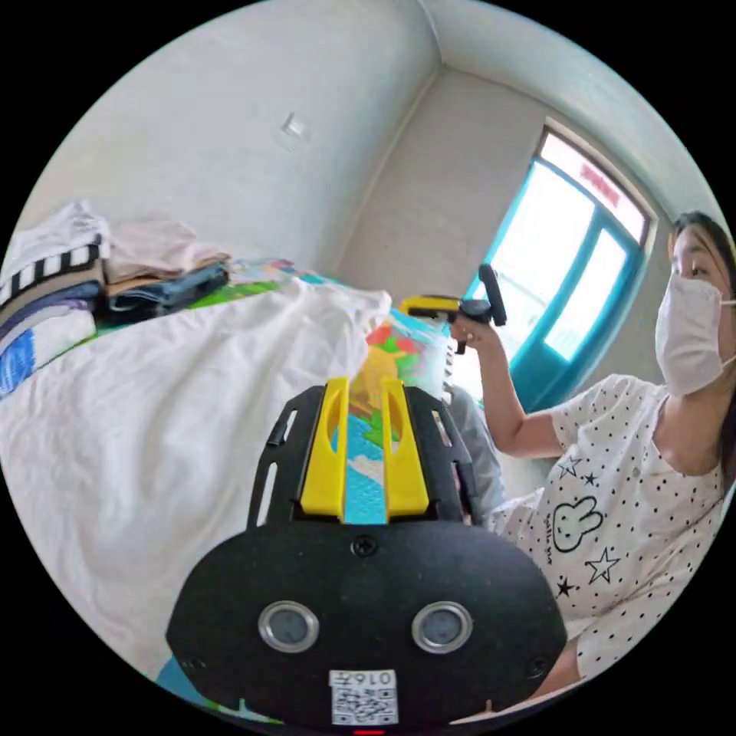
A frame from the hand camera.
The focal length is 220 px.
What depth would a depth sensor at the camera report for the spot at <284, 517> (millimetres)?
Answer: 55 millimetres.
At what distance from the camera does the spot at <304, 554> appear (millimetres)?
Answer: 42 millimetres.
How far from the camera would you say the spot at <397, 534> is (millimetres)?
Answer: 47 millimetres.
Work out how far the spot at <442, 550> is from the camera's viewpoint. Measure in millimetres.
Answer: 43 millimetres.
Say the depth of the spot at <273, 554>. Measure in millimetres.
Answer: 41 millimetres.
